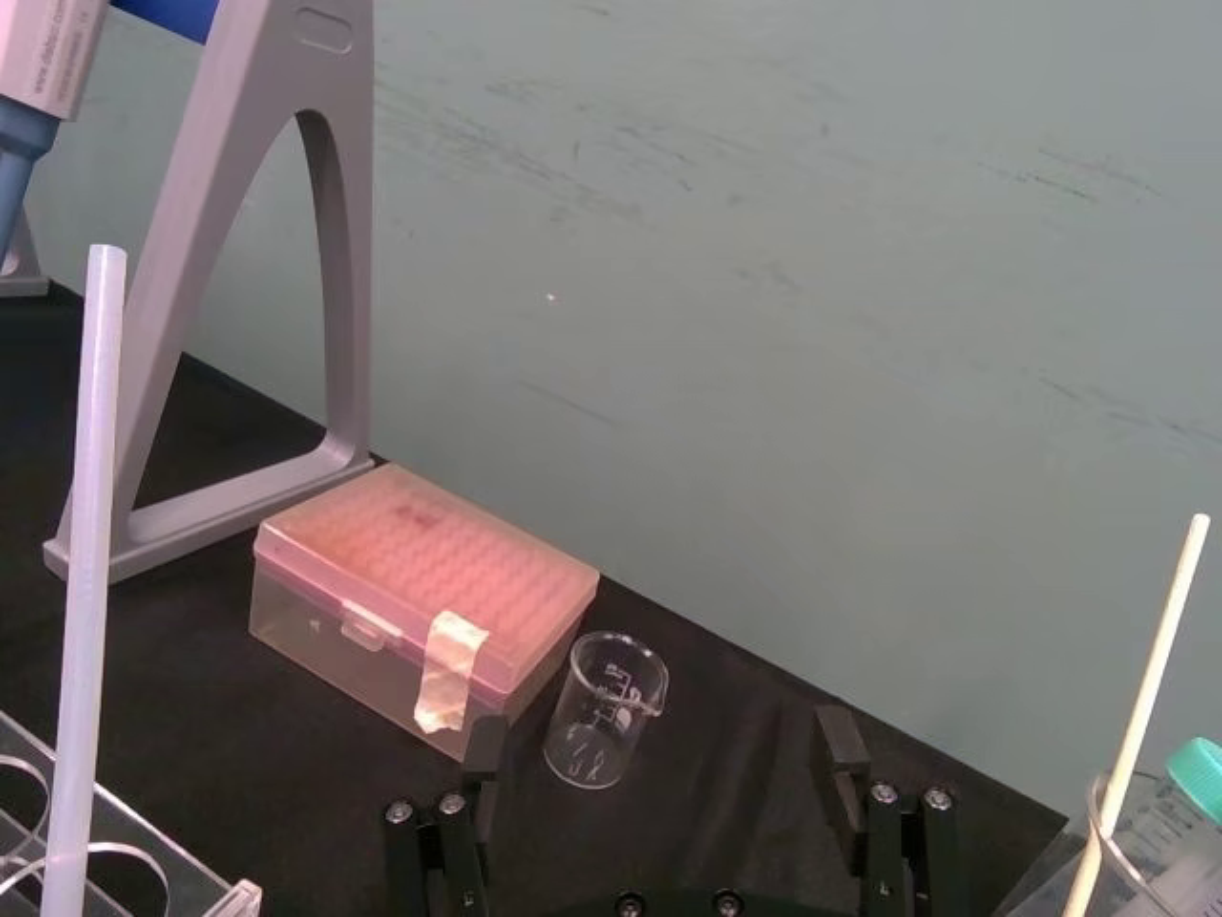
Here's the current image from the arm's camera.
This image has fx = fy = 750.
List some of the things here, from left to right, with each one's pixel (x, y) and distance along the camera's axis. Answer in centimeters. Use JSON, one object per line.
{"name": "gray pipette stand", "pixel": [21, 276], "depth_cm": 48.8}
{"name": "gray pipette stand", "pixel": [264, 63], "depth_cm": 25.8}
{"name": "pink pipette tip box", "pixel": [352, 579], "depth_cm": 27.9}
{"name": "small glass beaker", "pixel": [615, 684], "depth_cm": 30.1}

